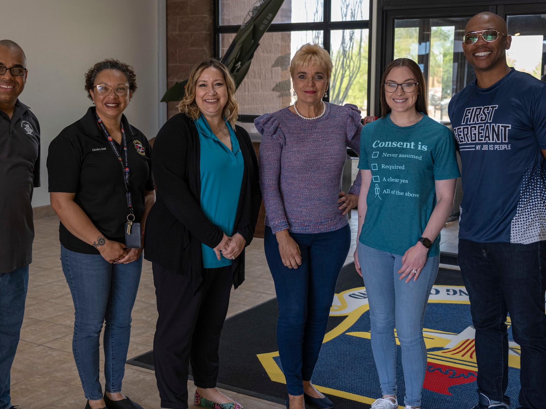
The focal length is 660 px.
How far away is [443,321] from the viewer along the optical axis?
4313mm

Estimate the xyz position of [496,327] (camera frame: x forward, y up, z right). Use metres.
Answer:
(2.70, -0.49, 0.90)

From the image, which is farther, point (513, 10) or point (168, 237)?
point (513, 10)

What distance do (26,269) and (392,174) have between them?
153 cm

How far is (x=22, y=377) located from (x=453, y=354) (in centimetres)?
230

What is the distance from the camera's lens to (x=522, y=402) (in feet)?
8.56

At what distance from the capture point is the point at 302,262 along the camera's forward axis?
2.73 meters

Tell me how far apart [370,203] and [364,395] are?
39.3 inches

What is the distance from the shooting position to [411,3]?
19.6 feet

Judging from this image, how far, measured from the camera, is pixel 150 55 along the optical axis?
9.63 meters

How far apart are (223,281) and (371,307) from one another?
62 centimetres

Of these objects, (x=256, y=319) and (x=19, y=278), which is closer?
(x=19, y=278)

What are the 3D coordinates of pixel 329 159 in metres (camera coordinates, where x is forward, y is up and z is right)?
(2.69, 0.18, 0.22)

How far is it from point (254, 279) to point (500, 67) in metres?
3.15

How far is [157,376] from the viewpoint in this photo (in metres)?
2.70

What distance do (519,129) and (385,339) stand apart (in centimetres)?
99

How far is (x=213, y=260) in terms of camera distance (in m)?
2.64

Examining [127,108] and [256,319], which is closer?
[256,319]

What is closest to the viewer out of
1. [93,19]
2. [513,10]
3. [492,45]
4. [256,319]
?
[492,45]

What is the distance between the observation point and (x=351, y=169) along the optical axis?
884cm

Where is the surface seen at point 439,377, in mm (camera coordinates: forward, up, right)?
(3358, -872, 835)

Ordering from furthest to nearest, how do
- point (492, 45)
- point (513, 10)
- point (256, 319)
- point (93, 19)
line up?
point (93, 19), point (513, 10), point (256, 319), point (492, 45)

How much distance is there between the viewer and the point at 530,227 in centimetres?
249
